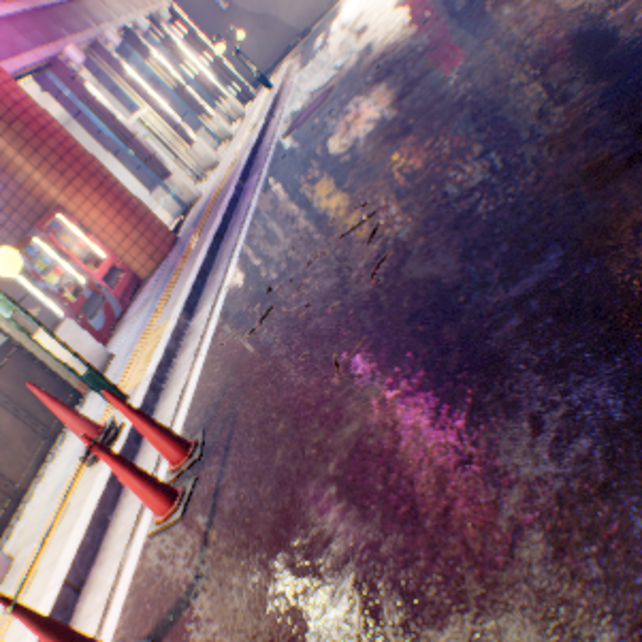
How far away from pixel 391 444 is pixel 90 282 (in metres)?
9.07

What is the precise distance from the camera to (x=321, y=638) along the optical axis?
2.72 metres

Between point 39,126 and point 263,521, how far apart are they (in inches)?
416

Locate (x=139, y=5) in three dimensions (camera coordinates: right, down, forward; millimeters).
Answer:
(-5812, -9829, 21544)

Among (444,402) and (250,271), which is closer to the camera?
(444,402)

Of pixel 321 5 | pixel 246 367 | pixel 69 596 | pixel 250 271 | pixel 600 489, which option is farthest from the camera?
pixel 321 5

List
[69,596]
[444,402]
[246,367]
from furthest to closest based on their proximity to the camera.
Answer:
1. [246,367]
2. [69,596]
3. [444,402]

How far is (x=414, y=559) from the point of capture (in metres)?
2.69

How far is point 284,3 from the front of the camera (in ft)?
111

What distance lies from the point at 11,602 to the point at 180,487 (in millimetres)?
1616

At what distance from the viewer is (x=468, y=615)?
233 cm

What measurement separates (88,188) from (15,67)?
9.29ft

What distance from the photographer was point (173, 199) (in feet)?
51.6

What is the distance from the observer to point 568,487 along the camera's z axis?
2.45 m

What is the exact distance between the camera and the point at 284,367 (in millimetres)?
5125

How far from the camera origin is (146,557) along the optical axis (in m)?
4.44

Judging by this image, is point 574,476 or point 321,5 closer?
point 574,476

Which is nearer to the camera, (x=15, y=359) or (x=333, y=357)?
(x=333, y=357)

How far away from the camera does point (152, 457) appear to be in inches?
228

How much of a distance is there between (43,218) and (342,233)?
784 centimetres

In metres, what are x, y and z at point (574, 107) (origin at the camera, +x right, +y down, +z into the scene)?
(1.60, -1.36, 4.77)

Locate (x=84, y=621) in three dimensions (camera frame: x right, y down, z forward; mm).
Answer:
(-1625, 2057, 4367)

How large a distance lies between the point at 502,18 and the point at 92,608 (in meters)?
7.16
